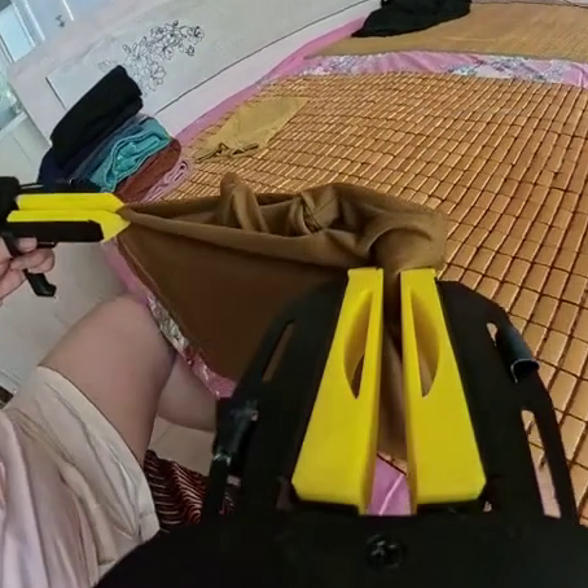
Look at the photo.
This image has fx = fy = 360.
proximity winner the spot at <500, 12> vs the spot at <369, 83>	The spot at <369, 83>
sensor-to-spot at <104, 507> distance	29.3 centimetres
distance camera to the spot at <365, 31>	116.6 centimetres
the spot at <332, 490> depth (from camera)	6.0 centimetres
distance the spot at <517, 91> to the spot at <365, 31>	88.1 centimetres
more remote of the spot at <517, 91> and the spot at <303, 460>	The spot at <517, 91>
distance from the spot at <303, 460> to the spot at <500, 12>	156.9 centimetres
